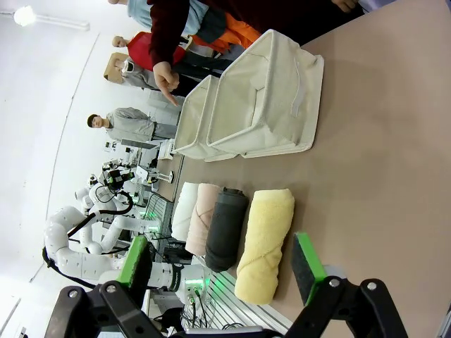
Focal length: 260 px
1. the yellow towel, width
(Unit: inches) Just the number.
2.8
